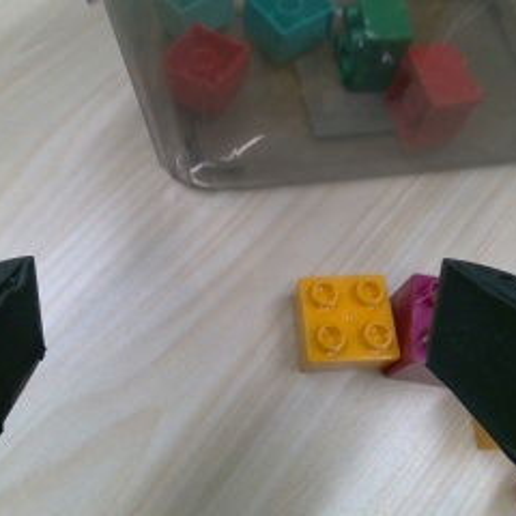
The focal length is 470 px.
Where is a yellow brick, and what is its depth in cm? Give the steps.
Location: (347, 321)
Edge pixels: (297, 324), (392, 320)
Span in the image = sqrt((392 - 297)^2 + (324 - 320)^2) = 95 px
Physical span ≈ 3.3 cm
Distance = focal length * physical span / span in the image = 470 * 3.3 / 95 = 16.3 cm
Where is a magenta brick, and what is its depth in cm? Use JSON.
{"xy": [416, 323], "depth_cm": 15.6}
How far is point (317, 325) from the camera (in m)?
0.166
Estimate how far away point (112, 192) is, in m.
0.217
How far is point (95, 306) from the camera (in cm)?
19.5
